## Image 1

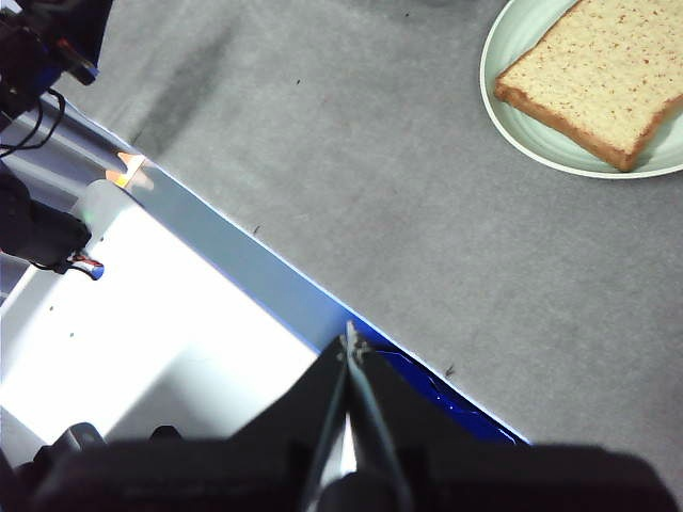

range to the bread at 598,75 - 336 mm
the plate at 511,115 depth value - 369 mm
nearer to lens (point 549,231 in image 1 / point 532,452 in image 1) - point 532,452 in image 1
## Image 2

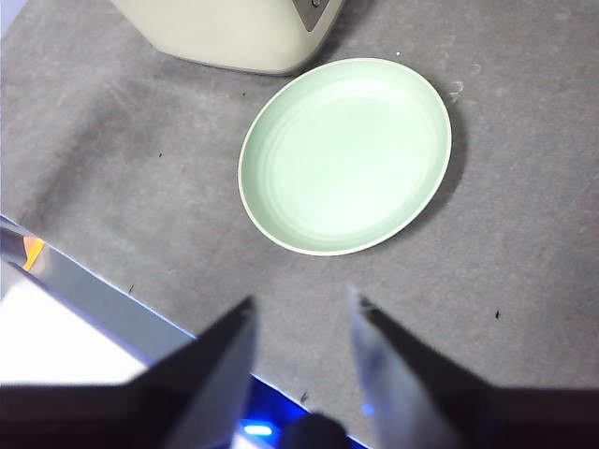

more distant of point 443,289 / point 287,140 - point 287,140
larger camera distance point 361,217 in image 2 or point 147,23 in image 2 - point 147,23 in image 2
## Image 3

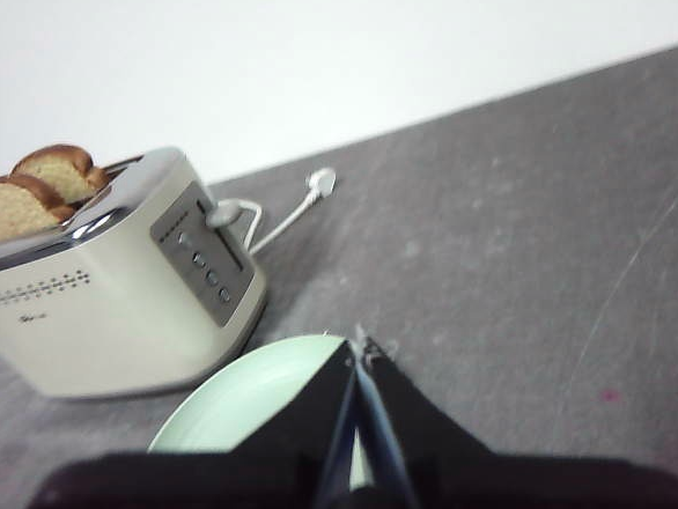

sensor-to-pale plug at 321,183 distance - 693 mm
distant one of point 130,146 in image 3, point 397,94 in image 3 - point 130,146 in image 3
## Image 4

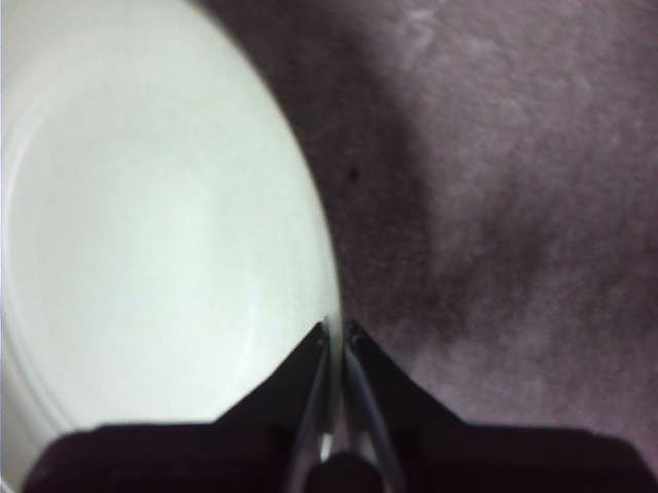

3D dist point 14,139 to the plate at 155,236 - 69 mm
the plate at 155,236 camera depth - 156 mm
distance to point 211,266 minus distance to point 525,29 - 31 mm
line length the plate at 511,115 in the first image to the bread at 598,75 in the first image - 62 mm
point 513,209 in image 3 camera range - 493 mm
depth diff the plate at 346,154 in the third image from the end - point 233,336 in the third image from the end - 295 mm
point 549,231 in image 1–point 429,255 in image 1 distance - 86 mm
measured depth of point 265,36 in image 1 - 515 mm
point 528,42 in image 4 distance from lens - 120 mm
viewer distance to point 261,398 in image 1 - 397 mm
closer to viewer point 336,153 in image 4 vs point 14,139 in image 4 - point 336,153 in image 4
